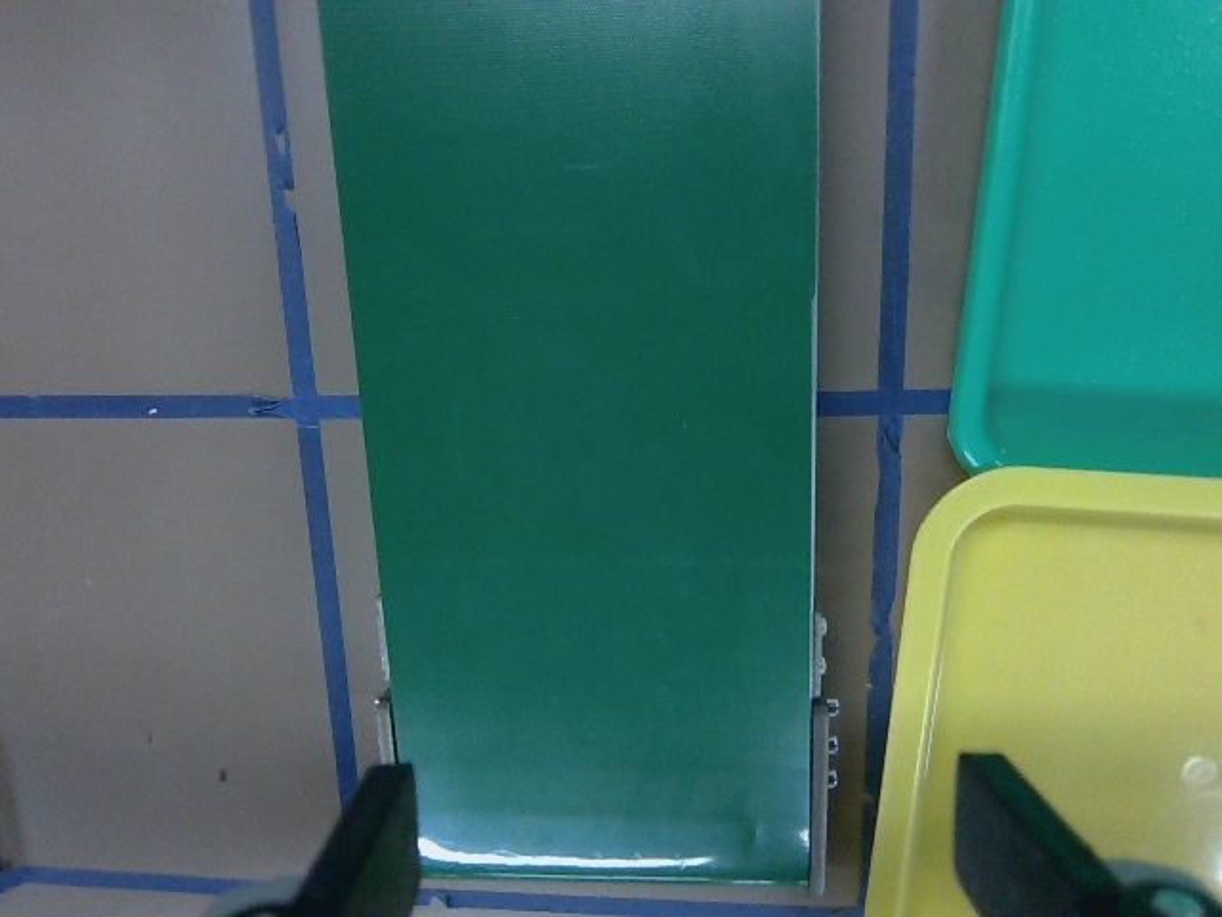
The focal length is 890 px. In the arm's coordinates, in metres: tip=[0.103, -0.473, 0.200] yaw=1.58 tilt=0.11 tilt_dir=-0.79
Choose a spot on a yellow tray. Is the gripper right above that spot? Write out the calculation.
Yellow tray: at (1062, 644)
Going straight down, the gripper lands at: (684, 552)
Gap right in the picture ~ 0.152 m
Gap up in the picture ~ -0.059 m
Picture right, in the arm's axes = (cos(yaw), sin(yaw)) = (cos(1.58), sin(1.58)) = (-0.009, 1.000)
Picture up, in the arm's axes = (-sin(yaw), cos(yaw)) = (-1.000, -0.009)
Move = gap right * picture right + gap up * picture up = 0.152 * (-0.009, 1.000) + (-0.059) * (-1.000, -0.009) = (0.058, 0.153) m
Goal = tip + move = (0.103, -0.473) + (0.058, 0.153) = (0.161, -0.320) m
Length of the move = sqrt(0.058**2 + 0.153**2) = 0.164 m
Lined up (within 0.02 m)? 0.164 >= 0.02, so no
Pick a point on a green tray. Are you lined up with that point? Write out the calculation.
Green tray: at (579, 180)
Going straight down, the gripper lands at: (684, 552)
Gap right in the picture ~ -0.031 m
Gap up in the picture ~ 0.119 m
Picture right, in the arm's axes = (cos(yaw), sin(yaw)) = (cos(1.58), sin(1.58)) = (-0.009, 1.000)
Picture up, in the arm's axes = (-sin(yaw), cos(yaw)) = (-1.000, -0.009)
Move = gap right * picture right + gap up * picture up = -0.031 * (-0.009, 1.000) + 0.119 * (-1.000, -0.009) = (-0.119, -0.032) m
Goal = tip + move = (0.103, -0.473) + (-0.119, -0.032) = (-0.016, -0.505) m
Length of the move = sqrt((-0.119)**2 + (-0.032)**2) = 0.123 m
Lined up (within 0.02 m)? 0.123 >= 0.02, so no
